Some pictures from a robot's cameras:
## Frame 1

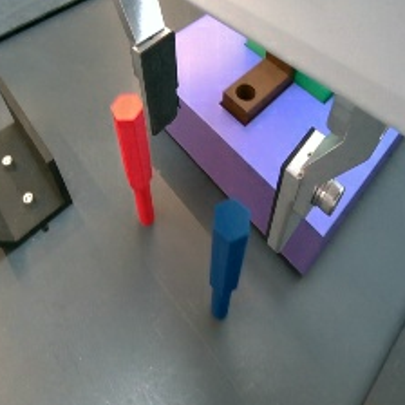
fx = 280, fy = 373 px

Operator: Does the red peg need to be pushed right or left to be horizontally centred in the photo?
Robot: Right.
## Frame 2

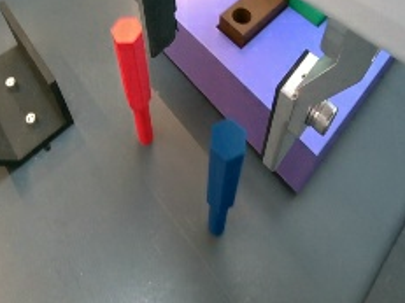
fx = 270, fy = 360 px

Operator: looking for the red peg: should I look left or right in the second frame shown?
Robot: Left.
